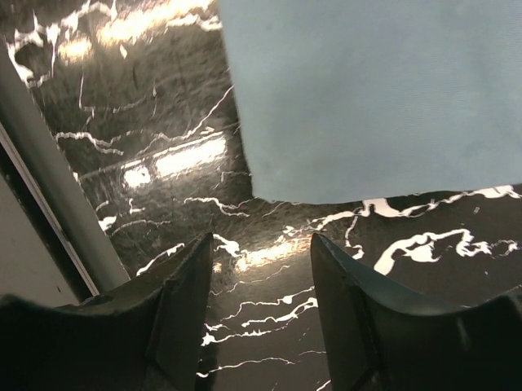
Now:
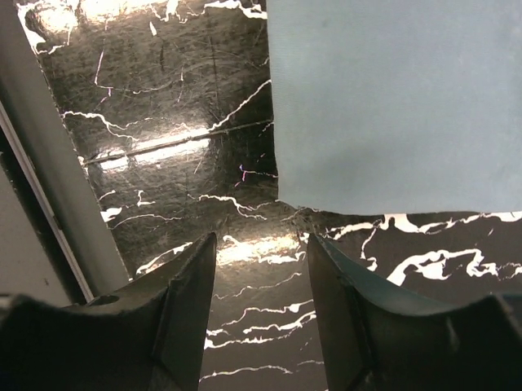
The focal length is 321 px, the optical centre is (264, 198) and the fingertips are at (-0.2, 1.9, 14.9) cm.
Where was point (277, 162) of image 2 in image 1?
[248, 161]
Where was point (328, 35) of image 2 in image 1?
[274, 37]
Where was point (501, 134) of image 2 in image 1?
[463, 111]
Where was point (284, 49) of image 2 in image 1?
[238, 55]
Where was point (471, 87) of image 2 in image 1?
[423, 69]
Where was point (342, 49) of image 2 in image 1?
[288, 48]
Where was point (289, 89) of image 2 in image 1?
[249, 91]
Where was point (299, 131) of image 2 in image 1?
[262, 130]
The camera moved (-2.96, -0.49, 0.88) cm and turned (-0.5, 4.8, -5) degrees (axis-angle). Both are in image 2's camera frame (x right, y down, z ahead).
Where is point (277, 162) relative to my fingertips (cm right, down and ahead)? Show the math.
In image 1: (248, 161)
Lens distortion: small
With the camera's turn undone = (248, 161) rotated by (0.5, -4.8, 5) degrees = (224, 155)
Shift in x = 224 - 277 = -53 px
Pixels from centre = 224 - 264 = -40 px
Depth = (focal length · move right - pixels from centre · move ahead) / shift = (321 · (-2.96) - (-40) · 0.88) / (-53) = (-950.16 - (-35.2)) / (-53) = -914.96 / (-53) = 17.3 cm
Right of the camera = (x - centre x) · depth / focal length = (277 - 264) · 17.3 / 321 = 0.7 cm
Down from the camera = (y - centre y) · depth / focal length = (162 - 198) · 17.3 / 321 = -1.9 cm
From the fingertips = (right, down, depth) - fingertips = (0.7, -1.9, 17.3) - (-0.2, 1.9, 14.9) = (0.9, -3.8, 2.4) cm
Between the fingers? no
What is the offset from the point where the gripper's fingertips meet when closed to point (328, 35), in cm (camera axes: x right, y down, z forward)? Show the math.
In image 1: (274, 37)
Lens distortion: small
With the camera's turn undone = (274, 37) rotated by (0.5, -4.8, 5) degrees = (261, 34)
Shift in x = 261 - 328 = -67 px
Pixels from centre = 261 - 264 = -3 px
Depth = (focal length · move right - pixels from centre · move ahead) / shift = (321 · (-2.96) - (-3) · 0.88) / (-67) = (-950.16 - (-2.64)) / (-67) = -947.52 / (-67) = 14.1 cm
Right of the camera = (x - centre x) · depth / focal length = (328 - 264) · 14.1 / 321 = 2.8 cm
Down from the camera = (y - centre y) · depth / focal length = (35 - 198) · 14.1 / 321 = -7.2 cm
From the fingertips = (right, down, depth) - fingertips = (2.8, -7.2, 14.1) - (-0.2, 1.9, 14.9) = (3.0, -9.1, -0.8) cm
Between the fingers? no
